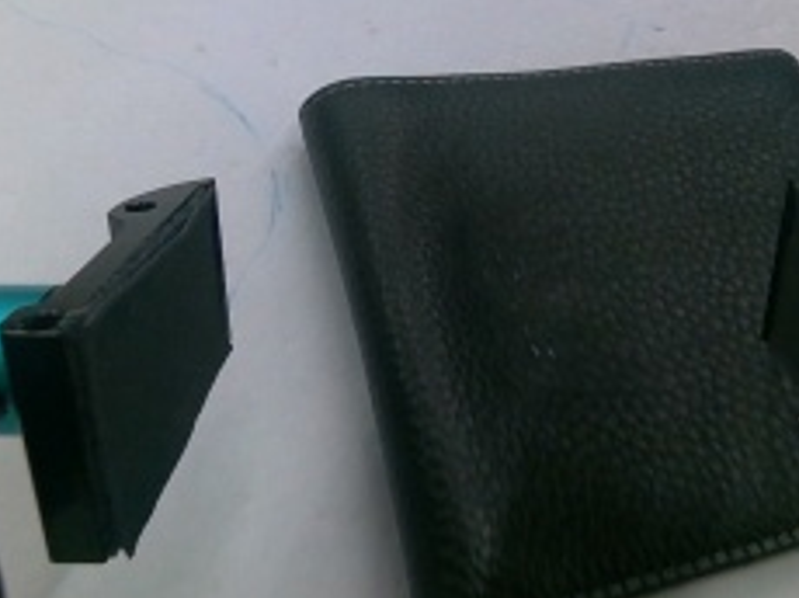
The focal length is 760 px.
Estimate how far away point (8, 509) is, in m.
0.107
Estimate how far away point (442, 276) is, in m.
0.124
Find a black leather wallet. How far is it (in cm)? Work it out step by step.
Position in the image: (557, 199)
Edge pixels: (567, 72), (686, 580)
Span in pixels = √((686 - 567)² + (580 - 72)²) = 522 px
Physical span ≈ 9.5 cm
Depth = focal length · physical span / span in pixels = 760 · 9.5 / 522 = 13.8 cm
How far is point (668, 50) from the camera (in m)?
0.192
